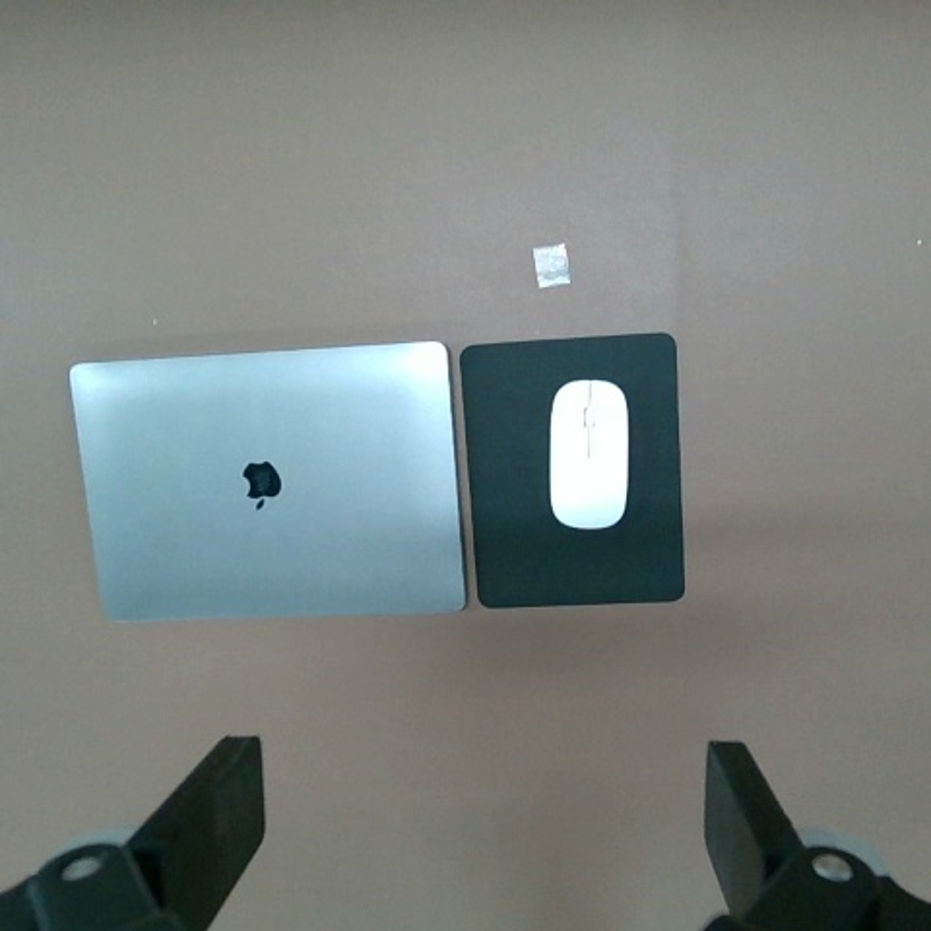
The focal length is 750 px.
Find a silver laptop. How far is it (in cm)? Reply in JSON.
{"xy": [262, 483], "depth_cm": 58.7}
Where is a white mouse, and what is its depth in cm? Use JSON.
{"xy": [590, 408], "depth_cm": 56.8}
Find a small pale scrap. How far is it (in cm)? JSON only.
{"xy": [551, 256], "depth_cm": 55.4}
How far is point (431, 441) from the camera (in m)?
0.572
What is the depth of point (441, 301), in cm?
56.5
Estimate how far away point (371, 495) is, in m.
0.582
